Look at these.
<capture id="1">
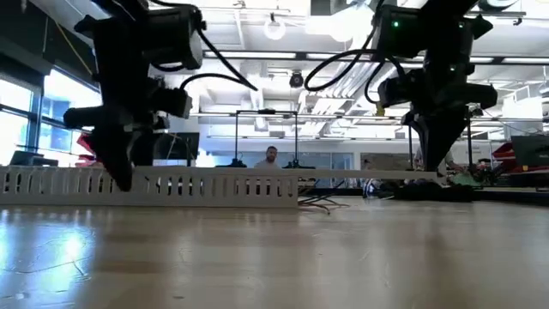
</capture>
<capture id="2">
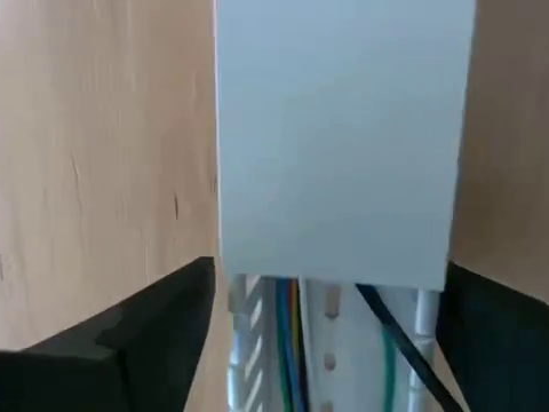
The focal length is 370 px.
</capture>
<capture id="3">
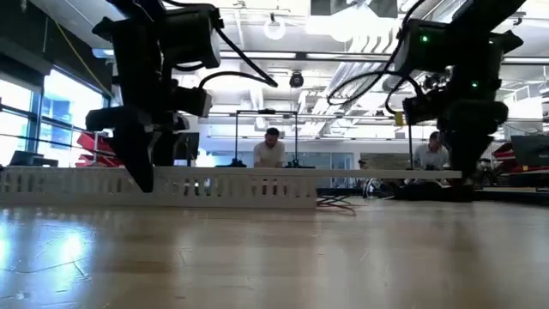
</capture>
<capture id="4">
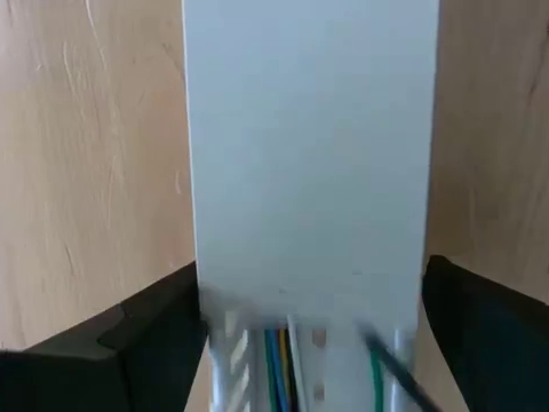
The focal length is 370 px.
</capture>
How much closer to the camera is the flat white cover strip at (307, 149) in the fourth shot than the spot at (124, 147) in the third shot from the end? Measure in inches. 2.5 inches
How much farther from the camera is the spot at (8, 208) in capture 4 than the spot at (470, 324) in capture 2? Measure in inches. 3.0 inches
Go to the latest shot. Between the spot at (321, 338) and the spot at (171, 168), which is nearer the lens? The spot at (321, 338)
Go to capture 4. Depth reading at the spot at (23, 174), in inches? 6.0 inches
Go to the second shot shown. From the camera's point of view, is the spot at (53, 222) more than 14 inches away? No
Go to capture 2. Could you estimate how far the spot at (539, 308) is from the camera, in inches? 2.8 inches
